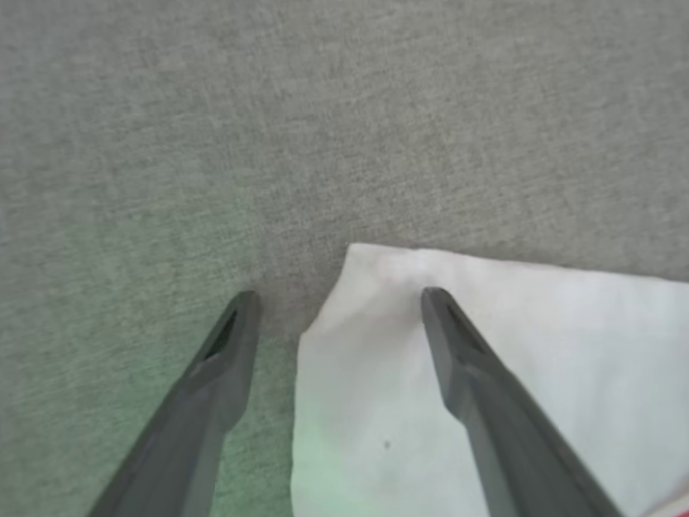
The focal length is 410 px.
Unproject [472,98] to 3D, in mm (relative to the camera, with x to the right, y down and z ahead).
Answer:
(41, -52, 129)

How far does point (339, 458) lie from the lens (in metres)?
0.12

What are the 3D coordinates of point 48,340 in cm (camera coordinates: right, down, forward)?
(-8.7, 2.4, 11.9)

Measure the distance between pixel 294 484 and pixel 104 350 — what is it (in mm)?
69

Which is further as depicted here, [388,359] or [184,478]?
[388,359]

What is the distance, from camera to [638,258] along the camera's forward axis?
135 mm

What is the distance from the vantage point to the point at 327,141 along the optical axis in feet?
0.41

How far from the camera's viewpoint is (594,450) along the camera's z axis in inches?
5.27

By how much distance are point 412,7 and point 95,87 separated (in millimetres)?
102

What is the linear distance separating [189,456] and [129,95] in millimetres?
105

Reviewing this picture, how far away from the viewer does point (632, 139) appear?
0.440ft

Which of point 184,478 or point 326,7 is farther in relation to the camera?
point 326,7

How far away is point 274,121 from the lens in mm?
123

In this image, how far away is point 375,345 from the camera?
0.411 feet

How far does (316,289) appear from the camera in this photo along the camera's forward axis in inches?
4.94

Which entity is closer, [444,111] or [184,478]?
[184,478]

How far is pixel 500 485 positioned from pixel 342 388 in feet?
0.22

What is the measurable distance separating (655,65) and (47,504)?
0.24 metres

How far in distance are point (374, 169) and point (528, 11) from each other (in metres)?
0.08

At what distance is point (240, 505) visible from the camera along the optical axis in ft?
0.42

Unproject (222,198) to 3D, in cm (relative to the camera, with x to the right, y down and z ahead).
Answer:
(-3.7, -1.8, 12.2)
